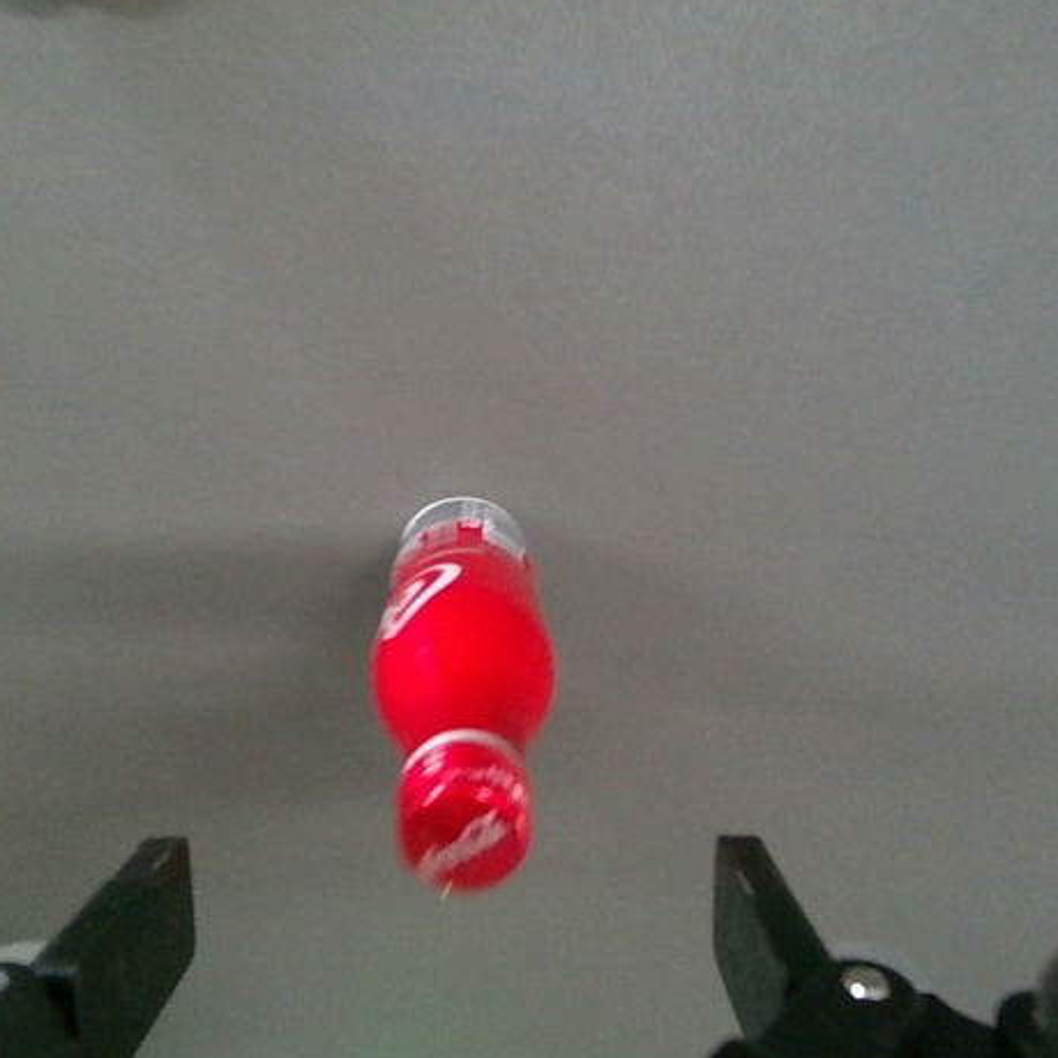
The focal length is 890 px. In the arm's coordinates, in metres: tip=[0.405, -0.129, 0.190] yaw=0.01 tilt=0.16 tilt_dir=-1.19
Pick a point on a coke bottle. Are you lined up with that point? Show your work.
Coke bottle: pixel (464, 685)
Spot straight below the gripper: (443, 852)
Gap right in the picture ≈ 0.005 m
Gap up in the picture ≈ 0.010 m
Picture right, in the arm's axes = (cos(yaw), sin(yaw)) = (cos(0.01), sin(0.01)) = (1.000, 0.010)
Picture up, in the arm's axes = (-sin(yaw), cos(yaw)) = (-0.010, 1.000)
Move = gap right × picture right + gap up × picture up = 0.005 × (1.000, 0.010) + 0.010 × (-0.010, 1.000) = (0.005, 0.010) m
New position = tip + move = (0.405, -0.129) + (0.005, 0.010) = (0.410, -0.119) m
Length of the move = √(0.005² + 0.010²) = 0.011 m
Lined up (within 0.02 m)? 0.011 < 0.02, so yes
